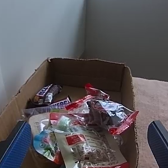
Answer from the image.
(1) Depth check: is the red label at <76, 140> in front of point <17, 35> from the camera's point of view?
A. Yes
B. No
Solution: A.
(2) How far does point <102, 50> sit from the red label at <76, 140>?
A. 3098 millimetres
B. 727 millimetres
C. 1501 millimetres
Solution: B.
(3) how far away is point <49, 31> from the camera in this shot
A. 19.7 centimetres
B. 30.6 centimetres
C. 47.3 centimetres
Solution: C.
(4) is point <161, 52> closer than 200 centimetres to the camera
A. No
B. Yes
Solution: B.
